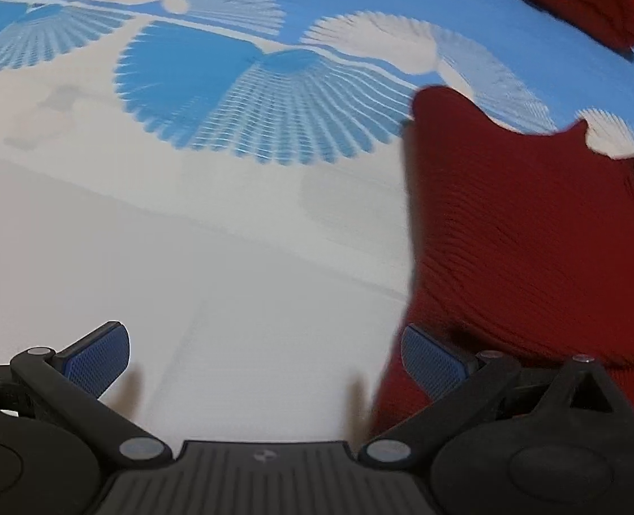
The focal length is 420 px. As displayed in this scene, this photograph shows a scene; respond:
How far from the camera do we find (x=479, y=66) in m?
0.403

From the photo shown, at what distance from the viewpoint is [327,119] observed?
0.310 metres

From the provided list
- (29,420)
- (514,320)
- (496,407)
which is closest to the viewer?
(29,420)

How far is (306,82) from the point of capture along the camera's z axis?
330 millimetres

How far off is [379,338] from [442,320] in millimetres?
37

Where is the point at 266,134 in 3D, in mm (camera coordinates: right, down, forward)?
(-35, -88, 290)

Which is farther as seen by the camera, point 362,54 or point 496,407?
point 362,54

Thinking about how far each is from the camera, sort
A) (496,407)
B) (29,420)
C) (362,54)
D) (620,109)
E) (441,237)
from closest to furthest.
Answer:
(29,420) → (496,407) → (441,237) → (362,54) → (620,109)

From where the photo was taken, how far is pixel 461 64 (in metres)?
0.397

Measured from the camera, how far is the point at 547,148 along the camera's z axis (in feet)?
1.031

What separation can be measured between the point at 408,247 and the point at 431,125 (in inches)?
3.42

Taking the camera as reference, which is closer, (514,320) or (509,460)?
(509,460)

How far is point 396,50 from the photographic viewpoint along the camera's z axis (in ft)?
1.267

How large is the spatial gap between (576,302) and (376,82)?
24.6cm

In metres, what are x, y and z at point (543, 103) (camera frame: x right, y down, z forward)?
(0.257, -0.163, 0.397)

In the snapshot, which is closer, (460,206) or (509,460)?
(509,460)

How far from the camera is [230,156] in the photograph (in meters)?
0.274

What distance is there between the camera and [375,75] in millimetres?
353

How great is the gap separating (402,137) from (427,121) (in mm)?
42

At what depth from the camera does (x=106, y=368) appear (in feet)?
0.375

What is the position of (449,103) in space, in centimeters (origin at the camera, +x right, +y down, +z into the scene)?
(9.7, -10.8, 27.7)

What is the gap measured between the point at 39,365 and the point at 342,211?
0.691ft

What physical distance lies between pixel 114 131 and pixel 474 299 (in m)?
0.262
